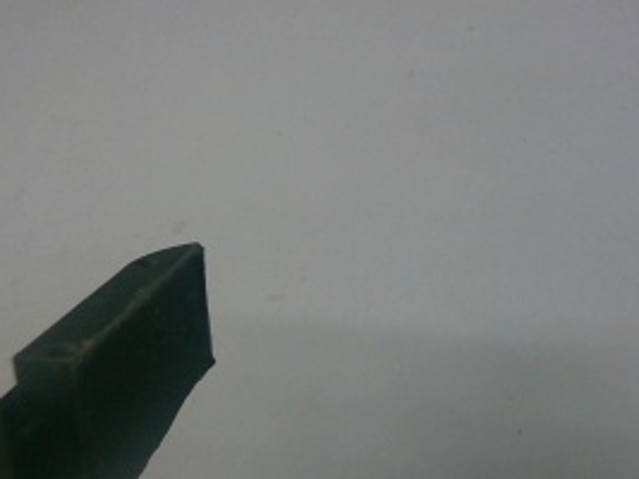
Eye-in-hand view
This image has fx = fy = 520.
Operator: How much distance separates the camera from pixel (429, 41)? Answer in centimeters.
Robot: 27.6cm.
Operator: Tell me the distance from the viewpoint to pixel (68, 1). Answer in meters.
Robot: 0.395m.
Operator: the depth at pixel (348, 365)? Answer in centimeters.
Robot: 16.6cm.
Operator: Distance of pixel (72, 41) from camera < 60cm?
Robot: Yep.
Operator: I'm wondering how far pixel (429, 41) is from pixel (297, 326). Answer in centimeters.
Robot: 18.1cm.
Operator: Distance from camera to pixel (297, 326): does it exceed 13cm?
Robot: Yep.
